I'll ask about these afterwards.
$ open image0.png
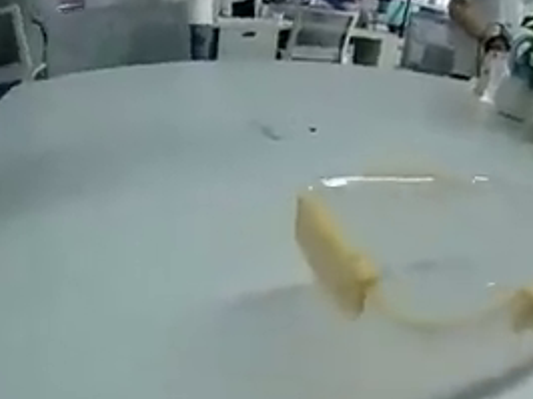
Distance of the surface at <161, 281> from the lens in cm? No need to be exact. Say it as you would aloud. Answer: twenty-six centimetres
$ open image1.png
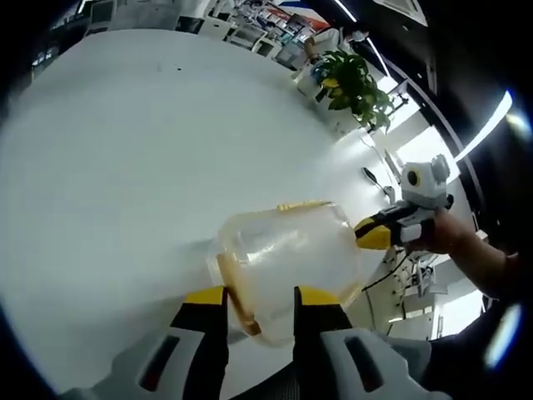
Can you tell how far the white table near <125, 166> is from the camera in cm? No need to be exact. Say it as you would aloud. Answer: sixteen centimetres
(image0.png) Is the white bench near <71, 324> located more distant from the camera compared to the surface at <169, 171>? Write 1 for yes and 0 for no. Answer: 0
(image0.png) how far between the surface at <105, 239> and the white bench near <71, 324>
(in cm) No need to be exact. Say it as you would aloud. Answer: nine centimetres
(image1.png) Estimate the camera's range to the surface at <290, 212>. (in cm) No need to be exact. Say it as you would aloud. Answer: seventeen centimetres
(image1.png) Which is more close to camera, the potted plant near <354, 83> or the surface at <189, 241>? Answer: the surface at <189, 241>
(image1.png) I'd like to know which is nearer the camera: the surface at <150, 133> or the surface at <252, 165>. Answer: the surface at <150, 133>
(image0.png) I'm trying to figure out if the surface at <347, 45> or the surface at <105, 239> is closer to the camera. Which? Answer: the surface at <105, 239>
